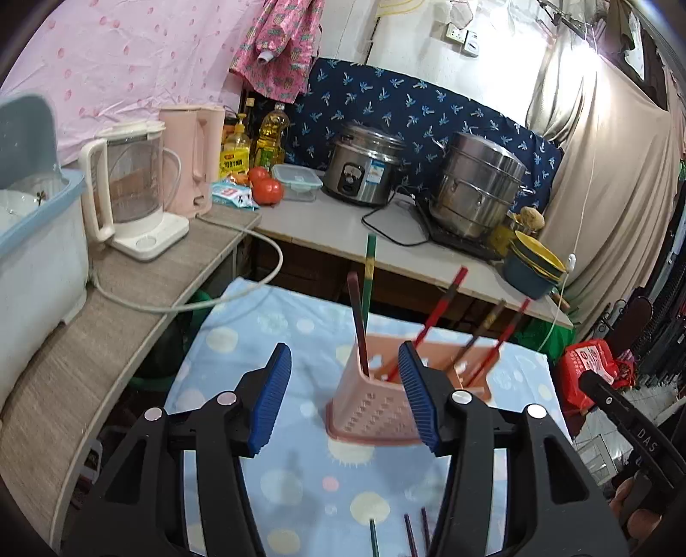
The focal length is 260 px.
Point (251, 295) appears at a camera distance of 0.455 m.
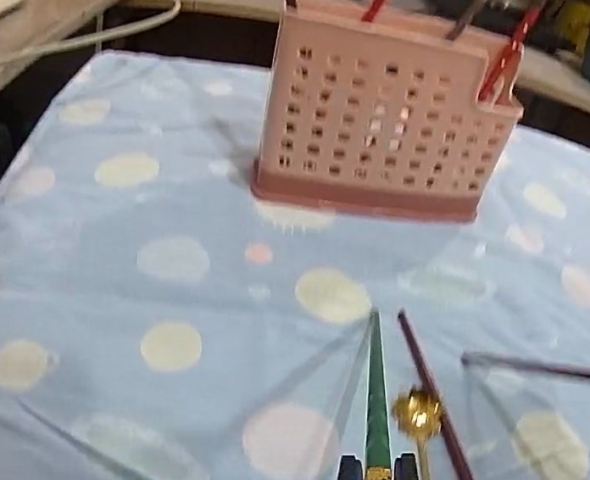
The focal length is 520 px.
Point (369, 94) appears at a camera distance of 0.340 m.
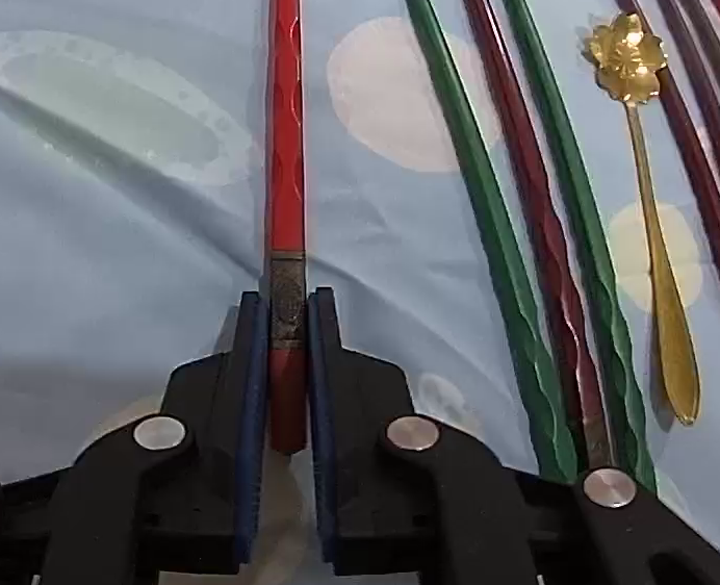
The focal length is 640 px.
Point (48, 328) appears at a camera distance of 0.119 m.
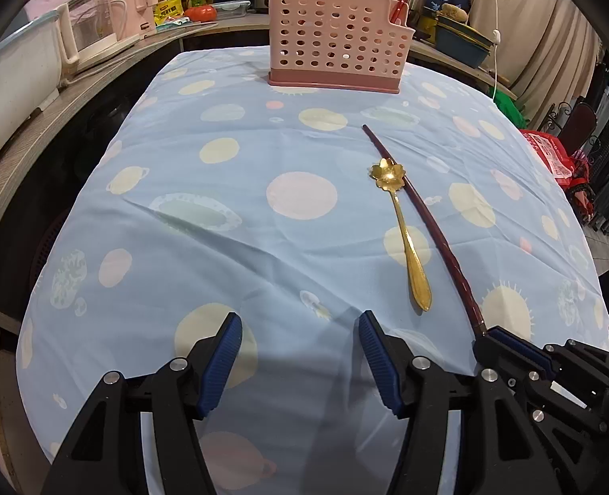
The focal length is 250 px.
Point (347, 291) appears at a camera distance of 0.134 m.
